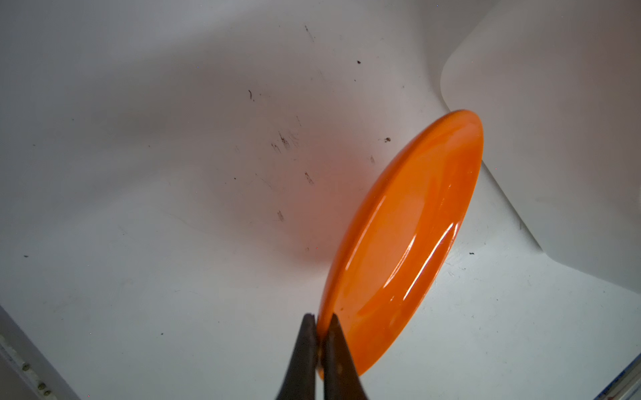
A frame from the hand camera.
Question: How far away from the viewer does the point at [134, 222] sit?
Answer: That's 6.9 inches.

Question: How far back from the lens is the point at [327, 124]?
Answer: I'd say 7.9 inches.

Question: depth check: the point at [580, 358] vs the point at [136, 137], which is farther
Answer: The point at [580, 358] is further away.

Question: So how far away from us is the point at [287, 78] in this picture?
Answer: About 7.5 inches from the camera.

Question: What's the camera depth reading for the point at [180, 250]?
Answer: Estimated at 7.2 inches.

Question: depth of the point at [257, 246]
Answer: The camera is 7.7 inches from the point at [257, 246].

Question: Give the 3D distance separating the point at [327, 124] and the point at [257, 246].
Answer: Roughly 4.6 inches.

